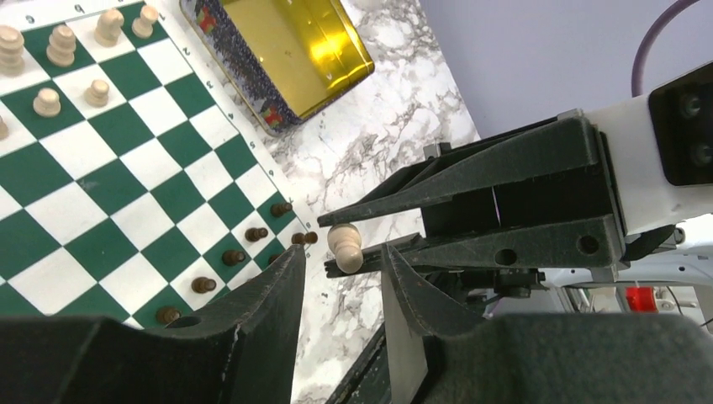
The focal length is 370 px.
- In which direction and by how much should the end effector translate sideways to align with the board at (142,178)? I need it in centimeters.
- left 18.3 cm
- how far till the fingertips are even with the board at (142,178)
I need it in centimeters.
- 14.3 cm
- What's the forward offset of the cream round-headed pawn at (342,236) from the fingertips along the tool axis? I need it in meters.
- 0.015 m
